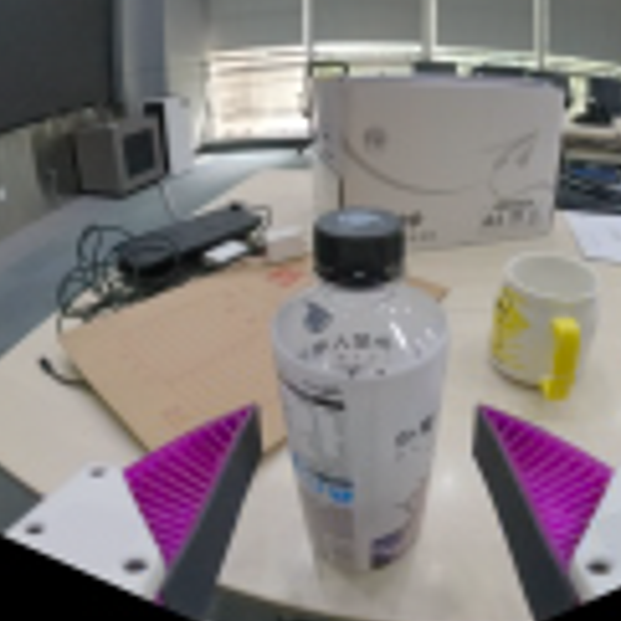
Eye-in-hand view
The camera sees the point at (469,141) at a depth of 49.2 cm.
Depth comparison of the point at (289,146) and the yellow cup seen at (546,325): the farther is the point at (289,146).
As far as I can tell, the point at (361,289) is 14.5 cm from the camera.
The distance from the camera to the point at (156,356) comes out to 38.7 cm.
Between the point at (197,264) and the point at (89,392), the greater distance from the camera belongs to the point at (197,264).
